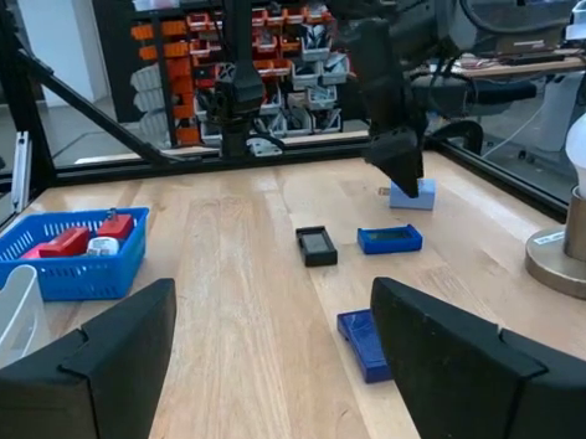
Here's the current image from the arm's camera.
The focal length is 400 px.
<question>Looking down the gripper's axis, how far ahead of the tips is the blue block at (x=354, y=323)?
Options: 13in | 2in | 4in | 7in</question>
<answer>7in</answer>
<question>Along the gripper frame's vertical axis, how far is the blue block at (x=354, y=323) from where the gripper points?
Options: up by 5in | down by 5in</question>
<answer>down by 5in</answer>
